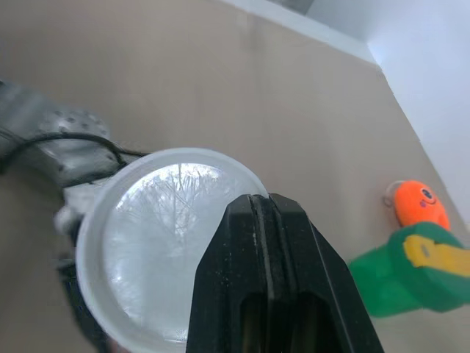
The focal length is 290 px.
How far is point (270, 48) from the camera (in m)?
0.537
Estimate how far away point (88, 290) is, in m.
0.087
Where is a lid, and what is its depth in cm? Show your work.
Position in the image: (147, 231)
Edges: (108, 334), (206, 150)
Apparent size = sqrt((206 - 108)^2 + (334 - 150)^2) = 208 px
True size ≈ 6.8 cm
Depth = focal length * true size / apparent size = 290 * 6.8 / 208 = 9.5 cm
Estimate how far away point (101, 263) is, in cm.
9.5
